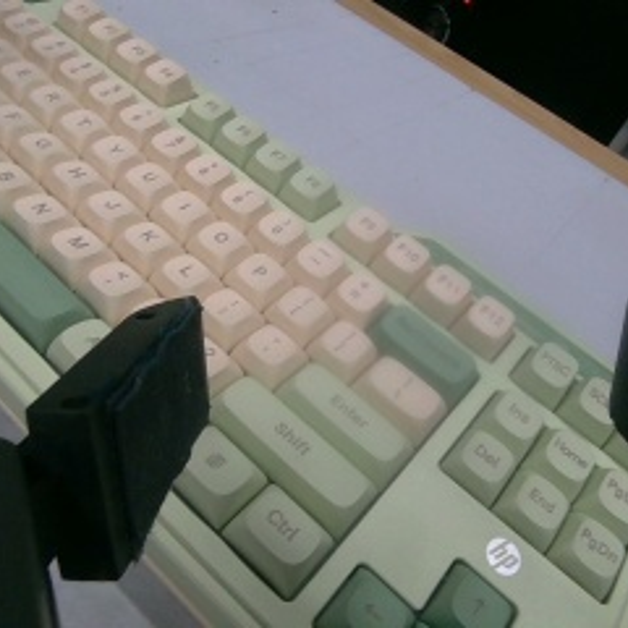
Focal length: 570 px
Operator: Consider two statements: the Ctrl key seen at (276, 535) is to the right of the green space bar, and the Ctrl key seen at (276, 535) is to the left of the green space bar. Which statement holds, the first claim or the second claim? Return JSON.
Robot: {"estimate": "the first claim"}
Operator: Seen from the camera, does reaching the Ctrl key seen at (276, 535) from its left put the hand between the green space bar and the Ctrl key seen at (276, 535)? Return JSON.
Robot: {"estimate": "yes"}
